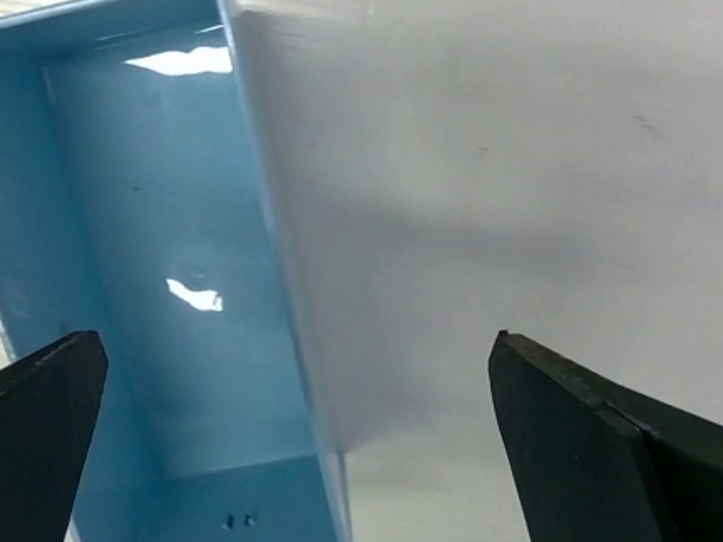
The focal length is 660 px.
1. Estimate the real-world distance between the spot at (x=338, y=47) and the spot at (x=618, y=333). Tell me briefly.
Around 0.145 m.
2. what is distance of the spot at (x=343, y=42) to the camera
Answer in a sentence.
It's about 0.217 m away.
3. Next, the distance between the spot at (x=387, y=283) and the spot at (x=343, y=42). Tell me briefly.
Approximately 0.085 m.
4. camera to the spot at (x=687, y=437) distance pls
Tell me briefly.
Depth: 0.088 m.
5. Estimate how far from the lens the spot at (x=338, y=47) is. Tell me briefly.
Roughly 0.217 m from the viewpoint.
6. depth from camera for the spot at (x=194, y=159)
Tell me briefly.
Somewhere near 0.223 m.
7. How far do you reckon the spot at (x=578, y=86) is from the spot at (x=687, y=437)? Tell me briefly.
About 0.165 m apart.
